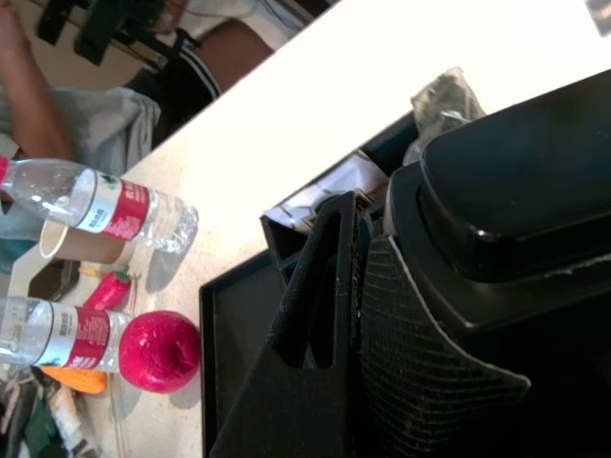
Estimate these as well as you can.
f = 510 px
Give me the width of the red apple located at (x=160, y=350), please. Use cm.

7

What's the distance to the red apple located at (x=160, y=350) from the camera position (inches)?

18

